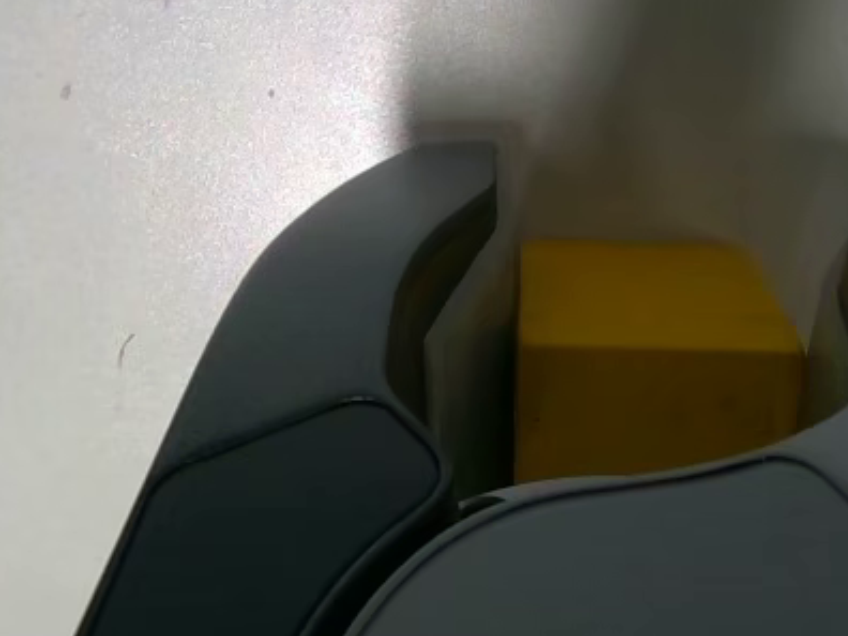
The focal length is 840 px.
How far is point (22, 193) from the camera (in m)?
0.15
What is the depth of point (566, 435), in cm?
11.8
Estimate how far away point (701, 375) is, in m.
0.12
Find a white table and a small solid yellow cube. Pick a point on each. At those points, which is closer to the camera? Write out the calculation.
White table: at (125, 63), depth ~ 14.3 cm
Small solid yellow cube: at (656, 354), depth ~ 11.4 cm
Depths: 11.4 < 14.3
Closer to the camera: small solid yellow cube
